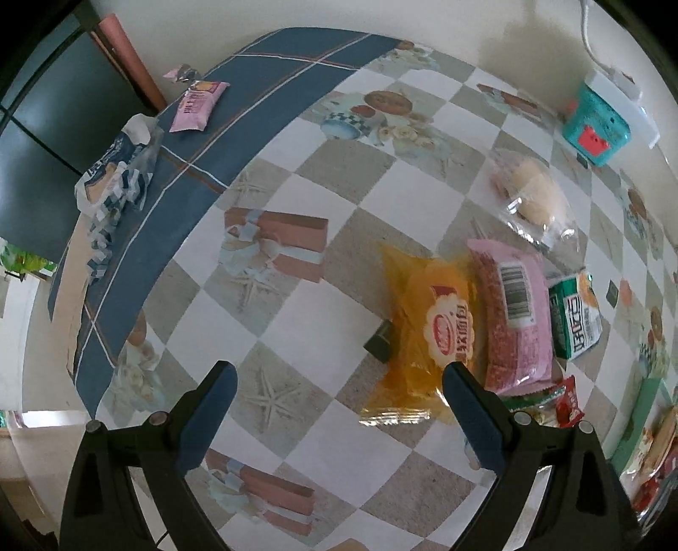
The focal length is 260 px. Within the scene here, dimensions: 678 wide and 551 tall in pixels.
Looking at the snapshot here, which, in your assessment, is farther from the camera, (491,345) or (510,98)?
(510,98)

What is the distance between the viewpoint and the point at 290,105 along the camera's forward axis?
22.5cm

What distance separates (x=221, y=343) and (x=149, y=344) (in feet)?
0.263

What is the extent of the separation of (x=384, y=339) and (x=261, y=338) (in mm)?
83

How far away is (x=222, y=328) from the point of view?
0.176 meters

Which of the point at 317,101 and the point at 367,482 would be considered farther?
the point at 317,101

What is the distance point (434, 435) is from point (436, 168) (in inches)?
7.99

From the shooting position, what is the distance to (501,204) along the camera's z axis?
0.176 meters

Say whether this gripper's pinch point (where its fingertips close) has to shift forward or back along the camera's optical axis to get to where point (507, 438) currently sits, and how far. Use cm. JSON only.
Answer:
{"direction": "back", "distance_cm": 7.4}

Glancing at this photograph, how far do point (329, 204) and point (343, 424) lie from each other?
0.513ft

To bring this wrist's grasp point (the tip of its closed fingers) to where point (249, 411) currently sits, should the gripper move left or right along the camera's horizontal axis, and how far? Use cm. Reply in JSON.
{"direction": "left", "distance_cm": 6.1}

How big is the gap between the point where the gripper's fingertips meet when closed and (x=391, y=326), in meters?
0.050

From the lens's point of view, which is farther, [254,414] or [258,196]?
[258,196]

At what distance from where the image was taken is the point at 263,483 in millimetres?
146

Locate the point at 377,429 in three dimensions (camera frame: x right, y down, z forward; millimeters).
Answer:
(26, 89, 150)

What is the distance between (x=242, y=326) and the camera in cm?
17.5

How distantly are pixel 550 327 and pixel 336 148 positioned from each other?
0.213 meters

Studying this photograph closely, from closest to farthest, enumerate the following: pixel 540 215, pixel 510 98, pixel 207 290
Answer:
1. pixel 540 215
2. pixel 207 290
3. pixel 510 98

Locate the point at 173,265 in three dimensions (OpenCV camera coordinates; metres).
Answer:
(-0.142, -0.022, 0.193)

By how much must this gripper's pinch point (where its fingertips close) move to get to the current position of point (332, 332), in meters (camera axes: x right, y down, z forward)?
(-0.003, -0.008, 0.037)

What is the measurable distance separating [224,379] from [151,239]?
7.74 inches

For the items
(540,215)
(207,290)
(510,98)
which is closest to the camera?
(540,215)

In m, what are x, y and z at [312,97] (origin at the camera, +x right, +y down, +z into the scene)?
(-0.027, -0.211, 0.225)

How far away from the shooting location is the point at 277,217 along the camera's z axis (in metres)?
0.191

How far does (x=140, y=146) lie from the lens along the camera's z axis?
0.203 metres

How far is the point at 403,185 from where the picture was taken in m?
0.187

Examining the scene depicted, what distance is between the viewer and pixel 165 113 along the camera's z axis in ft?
0.871
